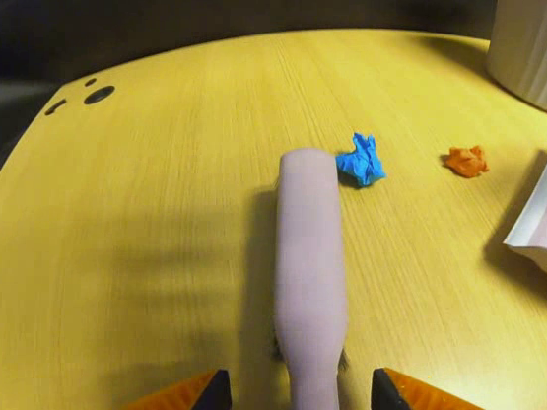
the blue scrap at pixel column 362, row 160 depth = 9.2 inches.
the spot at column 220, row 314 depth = 7.0 inches.
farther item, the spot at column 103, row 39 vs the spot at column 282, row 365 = The spot at column 103, row 39.
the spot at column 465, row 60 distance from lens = 16.1 inches.
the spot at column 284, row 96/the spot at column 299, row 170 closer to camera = The spot at column 299, row 170.
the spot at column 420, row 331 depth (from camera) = 6.2 inches.
